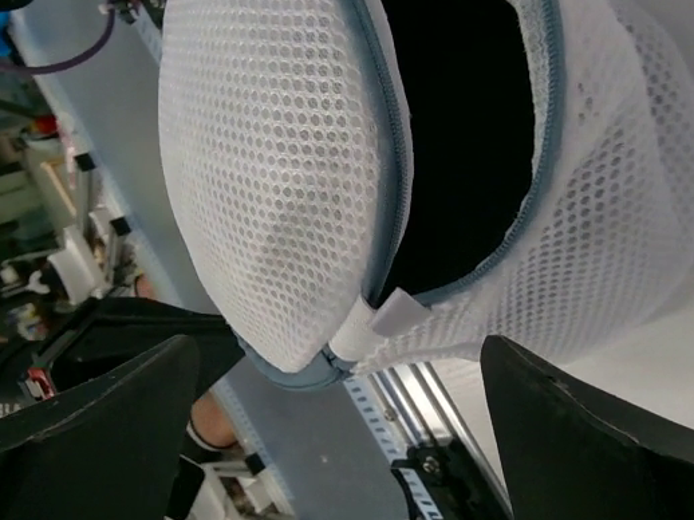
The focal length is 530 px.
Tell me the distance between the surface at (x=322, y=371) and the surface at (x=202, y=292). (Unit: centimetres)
55.1

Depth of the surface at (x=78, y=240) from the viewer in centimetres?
105.1

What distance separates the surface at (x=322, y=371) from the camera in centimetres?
18.6

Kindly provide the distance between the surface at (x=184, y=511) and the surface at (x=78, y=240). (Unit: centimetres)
86.8

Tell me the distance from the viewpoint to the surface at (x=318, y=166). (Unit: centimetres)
14.7

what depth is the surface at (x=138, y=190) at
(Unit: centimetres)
74.0

